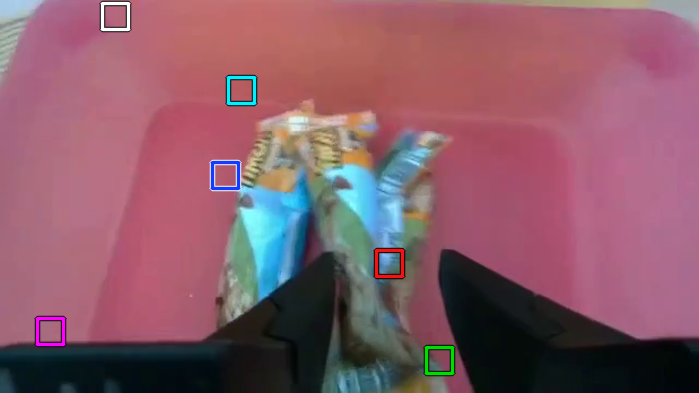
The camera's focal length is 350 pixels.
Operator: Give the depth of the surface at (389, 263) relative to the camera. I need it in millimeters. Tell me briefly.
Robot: Depth: 124 mm.
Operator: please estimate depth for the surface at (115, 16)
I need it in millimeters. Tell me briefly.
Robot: About 151 mm from the camera.
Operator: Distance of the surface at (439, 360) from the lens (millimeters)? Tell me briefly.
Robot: I'd say 151 mm.
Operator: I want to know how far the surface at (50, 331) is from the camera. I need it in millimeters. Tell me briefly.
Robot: 149 mm, roughly.
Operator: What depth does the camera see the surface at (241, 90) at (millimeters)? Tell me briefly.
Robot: The depth is 193 mm.
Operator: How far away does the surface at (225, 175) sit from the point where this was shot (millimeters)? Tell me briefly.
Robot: 183 mm.
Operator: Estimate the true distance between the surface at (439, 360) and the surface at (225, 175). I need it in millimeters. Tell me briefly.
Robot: Around 136 mm, point to point.
